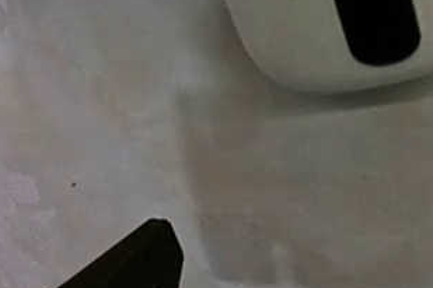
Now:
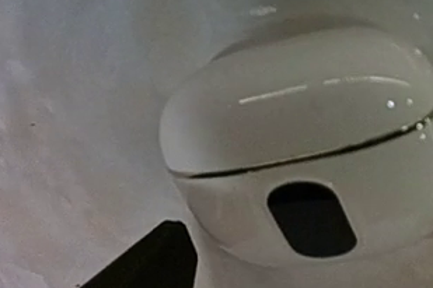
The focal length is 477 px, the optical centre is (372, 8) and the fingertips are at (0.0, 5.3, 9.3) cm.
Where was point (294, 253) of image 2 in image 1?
[352, 60]
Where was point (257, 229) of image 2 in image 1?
[315, 30]
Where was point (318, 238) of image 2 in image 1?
[381, 36]
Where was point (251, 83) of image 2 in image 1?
out of view
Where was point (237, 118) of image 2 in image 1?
out of view
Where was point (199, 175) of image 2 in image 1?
out of view
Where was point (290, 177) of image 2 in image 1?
out of view
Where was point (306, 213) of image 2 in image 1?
[371, 2]
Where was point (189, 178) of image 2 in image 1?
out of view
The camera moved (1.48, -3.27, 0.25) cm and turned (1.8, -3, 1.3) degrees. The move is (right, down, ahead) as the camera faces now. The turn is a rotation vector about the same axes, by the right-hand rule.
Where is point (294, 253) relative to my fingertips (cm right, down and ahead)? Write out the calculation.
Same point in image 1: (352, 60)
Lens distortion: too large to triangulate
Estimated depth ≈ 7.6 cm
Right of the camera ≈ -1.4 cm
Down from the camera ≈ 4.4 cm
From the fingertips = (right, down, depth) - fingertips = (-1.4, 4.4, 7.6) - (0.0, 5.3, 9.3) = (-1.4, -0.9, -1.7) cm
Would the fingertips close on that exact spot? maybe
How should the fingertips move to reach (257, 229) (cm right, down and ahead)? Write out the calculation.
Same point in image 1: (315, 30)
Lens distortion: too large to triangulate
Estimated depth ≈ 7.5 cm
Right of the camera ≈ -2.0 cm
Down from the camera ≈ 3.8 cm
From the fingertips = (right, down, depth) - fingertips = (-2.0, 3.8, 7.5) - (0.0, 5.3, 9.3) = (-2.0, -1.5, -1.8) cm
Would the fingertips close on that exact spot? no
